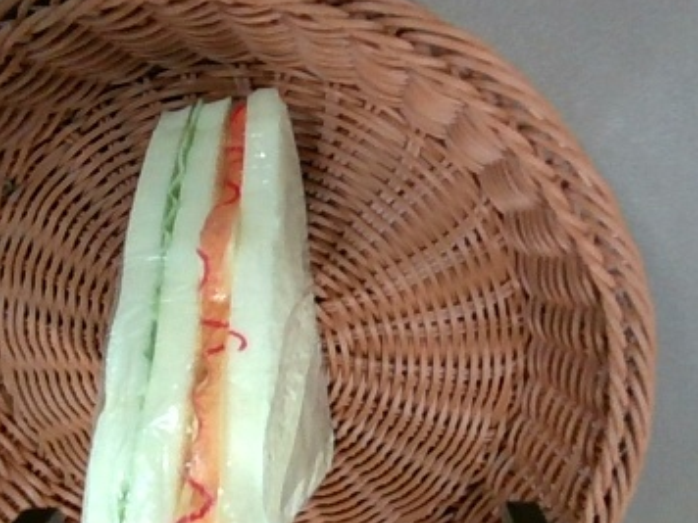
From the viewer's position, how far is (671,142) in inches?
10.93

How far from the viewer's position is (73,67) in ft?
0.845

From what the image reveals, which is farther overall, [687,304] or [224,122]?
[687,304]

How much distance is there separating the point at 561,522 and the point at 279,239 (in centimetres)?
14.9

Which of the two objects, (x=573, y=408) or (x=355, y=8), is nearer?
(x=355, y=8)

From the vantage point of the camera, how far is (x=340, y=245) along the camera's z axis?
0.938ft

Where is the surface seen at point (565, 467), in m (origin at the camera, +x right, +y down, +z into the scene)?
(0.080, 0.076, 0.280)

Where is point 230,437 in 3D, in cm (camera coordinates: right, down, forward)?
(-3.1, 4.7, 20.7)

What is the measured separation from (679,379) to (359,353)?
134 mm

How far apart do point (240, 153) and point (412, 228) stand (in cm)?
7.4

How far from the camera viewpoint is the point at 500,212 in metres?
0.277

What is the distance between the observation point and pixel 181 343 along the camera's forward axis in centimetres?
21.8

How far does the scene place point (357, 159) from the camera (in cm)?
27.6

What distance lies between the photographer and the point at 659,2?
261 millimetres

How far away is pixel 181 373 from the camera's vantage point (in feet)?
0.702

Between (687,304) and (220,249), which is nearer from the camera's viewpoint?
(220,249)

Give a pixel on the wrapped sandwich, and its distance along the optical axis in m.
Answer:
[206,363], 0.214 m

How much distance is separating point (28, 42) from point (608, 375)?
0.215 metres
